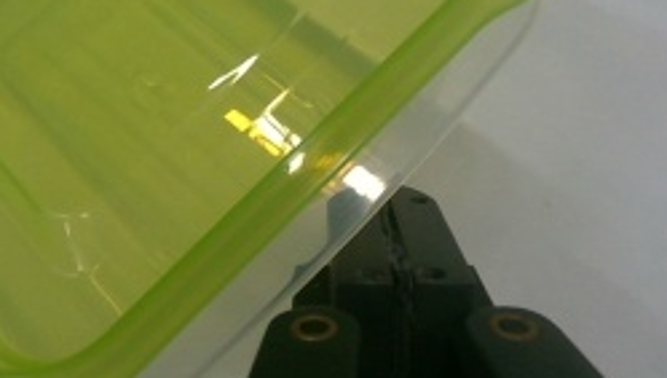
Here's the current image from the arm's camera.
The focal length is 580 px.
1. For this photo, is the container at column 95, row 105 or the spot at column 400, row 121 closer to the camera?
Of the container at column 95, row 105 and the spot at column 400, row 121, nearest the camera position is the spot at column 400, row 121.
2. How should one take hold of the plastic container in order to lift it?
Gently, by its rim.
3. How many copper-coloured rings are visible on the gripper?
Two rings.
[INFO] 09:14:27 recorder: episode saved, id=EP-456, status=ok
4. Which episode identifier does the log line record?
EP-456
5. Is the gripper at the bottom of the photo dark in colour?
Yes, the gripper is dark in colour.
